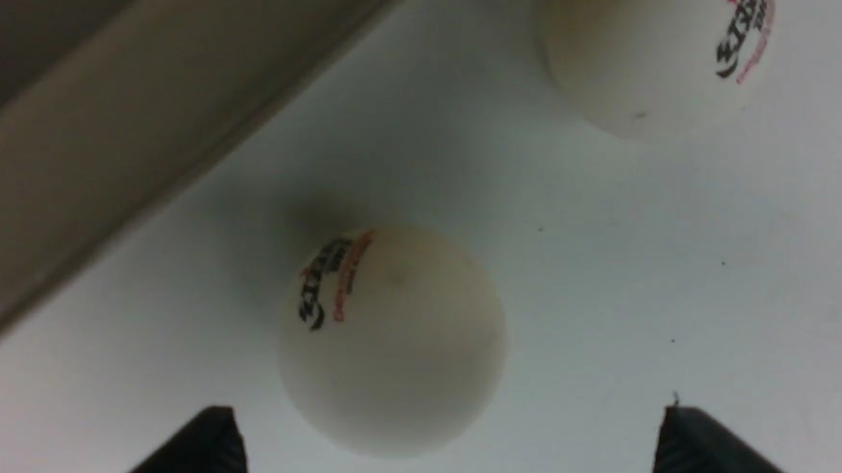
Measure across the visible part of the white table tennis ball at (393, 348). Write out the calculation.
Real span ≈ 3.7 cm
Edge pixels: (393, 227), (393, 457)
Apparent span = 457 - 227 = 230 px
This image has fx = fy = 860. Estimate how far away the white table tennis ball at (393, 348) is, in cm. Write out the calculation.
Depth = focal length × real span / apparent span = 860 × 3.7 / 230 = 13.8 cm
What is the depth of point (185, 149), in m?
0.08
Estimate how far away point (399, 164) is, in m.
0.17
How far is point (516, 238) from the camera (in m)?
0.17
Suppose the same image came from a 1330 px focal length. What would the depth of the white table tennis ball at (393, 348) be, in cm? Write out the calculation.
Depth = focal length × real span / apparent span = 1330 × 3.7 / 230 = 21.4 cm
